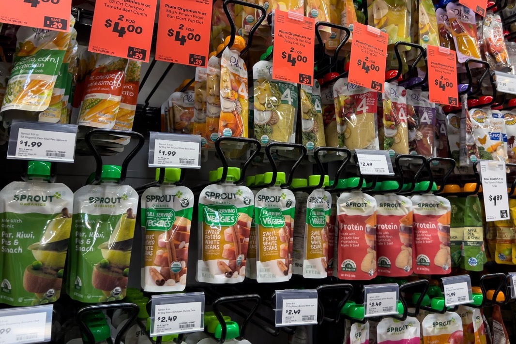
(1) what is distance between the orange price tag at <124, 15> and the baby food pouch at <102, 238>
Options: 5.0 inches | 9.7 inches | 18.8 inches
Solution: 9.7 inches
